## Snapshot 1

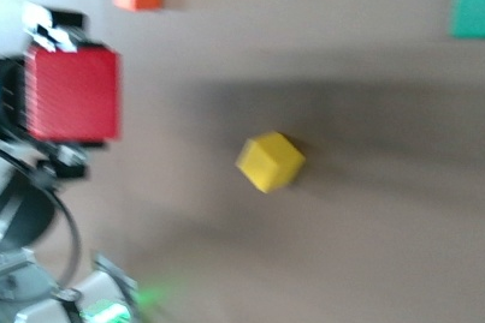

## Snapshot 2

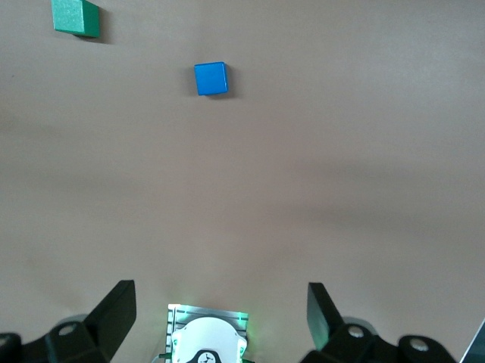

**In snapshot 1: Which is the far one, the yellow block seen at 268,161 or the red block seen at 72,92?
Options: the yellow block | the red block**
the yellow block

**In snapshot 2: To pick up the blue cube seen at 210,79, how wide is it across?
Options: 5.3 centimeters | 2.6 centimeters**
5.3 centimeters

